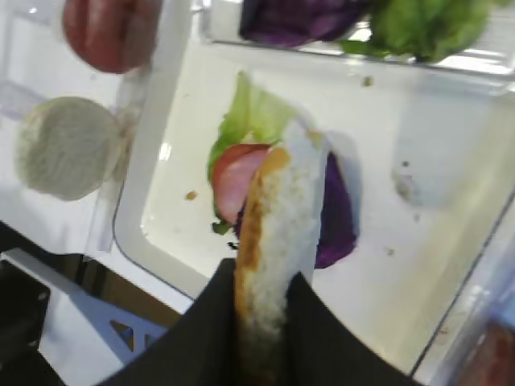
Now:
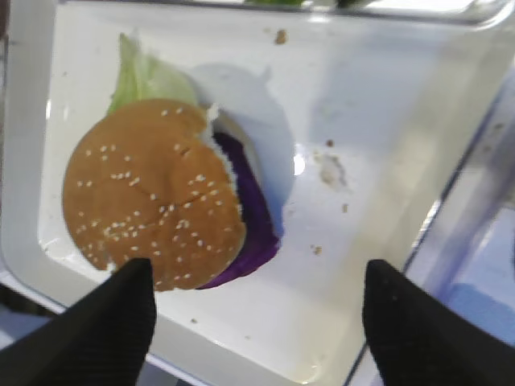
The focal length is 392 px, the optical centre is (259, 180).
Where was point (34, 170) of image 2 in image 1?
[150, 167]
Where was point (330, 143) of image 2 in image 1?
[406, 164]
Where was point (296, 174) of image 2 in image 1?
[376, 187]
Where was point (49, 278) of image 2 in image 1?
[145, 259]
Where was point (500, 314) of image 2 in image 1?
out of view
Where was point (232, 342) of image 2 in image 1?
hidden
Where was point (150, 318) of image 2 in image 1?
on the gripper
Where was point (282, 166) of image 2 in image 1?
[363, 179]
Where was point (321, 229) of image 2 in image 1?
[392, 235]
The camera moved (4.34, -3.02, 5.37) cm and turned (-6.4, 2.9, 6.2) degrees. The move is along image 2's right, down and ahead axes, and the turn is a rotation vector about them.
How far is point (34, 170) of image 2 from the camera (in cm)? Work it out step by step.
In image 1: (150, 167)
Lens distortion: small
Corrected for the turn = (150, 167) rotated by (6.4, -2.9, -6.2) degrees = (124, 136)
Parallax in x = 124 − 34 = 90 px
Pixels from centre = 124 − 259 = -135 px
Depth = (focal length × move right − pixels from centre × move ahead) ÷ parallax = (392 × 4.34 − (-135) × 5.37) ÷ 90 = (1701.28 − (-724.95)) ÷ 90 = 2426.23 ÷ 90 = 27.0 cm
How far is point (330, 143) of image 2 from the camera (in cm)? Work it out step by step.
In image 1: (406, 164)
Lens distortion: small
Corrected for the turn = (406, 164) rotated by (6.4, -2.9, -6.2) degrees = (381, 106)
Parallax in x = 381 − 330 = 51 px
Pixels from centre = 381 − 259 = 122 px
Depth = (focal length × move right − pixels from centre × move ahead) ÷ parallax = (392 × 4.34 − 122 × 5.37) ÷ 51 = (1701.28 − 655.14) ÷ 51 = 1046.14 ÷ 51 = 20.5 cm
